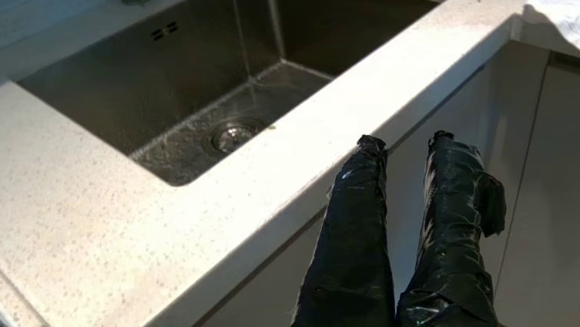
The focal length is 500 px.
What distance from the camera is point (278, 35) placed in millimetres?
1053

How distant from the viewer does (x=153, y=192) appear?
48.0cm

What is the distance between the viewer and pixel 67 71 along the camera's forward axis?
31.10 inches

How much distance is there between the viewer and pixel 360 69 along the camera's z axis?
0.607 m

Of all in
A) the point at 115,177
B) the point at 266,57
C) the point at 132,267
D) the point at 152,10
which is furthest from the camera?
the point at 266,57

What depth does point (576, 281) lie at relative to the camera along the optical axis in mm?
859

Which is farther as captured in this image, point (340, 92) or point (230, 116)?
point (230, 116)

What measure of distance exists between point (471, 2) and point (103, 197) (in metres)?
0.545

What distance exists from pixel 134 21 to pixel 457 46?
510mm

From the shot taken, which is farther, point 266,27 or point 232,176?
point 266,27

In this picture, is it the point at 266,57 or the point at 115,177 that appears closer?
the point at 115,177

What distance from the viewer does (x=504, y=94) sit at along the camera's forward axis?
0.763 m

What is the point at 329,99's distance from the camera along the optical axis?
566 millimetres

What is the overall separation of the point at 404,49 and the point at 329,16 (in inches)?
13.59

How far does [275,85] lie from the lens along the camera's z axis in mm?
1032

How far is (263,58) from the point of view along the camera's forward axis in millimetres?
1049

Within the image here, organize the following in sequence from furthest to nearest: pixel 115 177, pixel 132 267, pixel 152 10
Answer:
1. pixel 152 10
2. pixel 115 177
3. pixel 132 267

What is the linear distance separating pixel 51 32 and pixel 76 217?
0.462m

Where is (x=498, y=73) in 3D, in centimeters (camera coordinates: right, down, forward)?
(31.2, -13.4, 73.5)

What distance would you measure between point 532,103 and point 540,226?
0.809 feet

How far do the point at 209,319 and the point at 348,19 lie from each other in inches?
25.24

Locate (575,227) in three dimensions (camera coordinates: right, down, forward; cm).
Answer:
(48.2, 10.6, 79.9)

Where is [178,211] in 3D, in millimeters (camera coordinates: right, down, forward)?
(-98, 43, 454)
